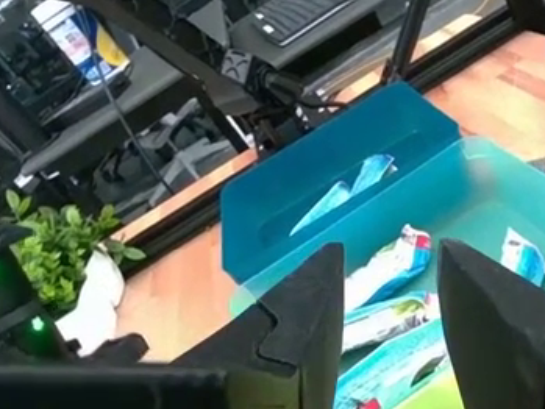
The spot at <175, 92> appears at a camera distance of 0.98 metres.
The range from the camera to the spot at <320, 333> is 0.07 metres.
The segment joining the spot at <320, 333> and the spot at <369, 35> has a length of 0.99 metres.
The camera sees the spot at <369, 35> at a depth of 0.98 metres.
As for the spot at <536, 189> and the spot at <280, 295>, the farther away is the spot at <536, 189>.
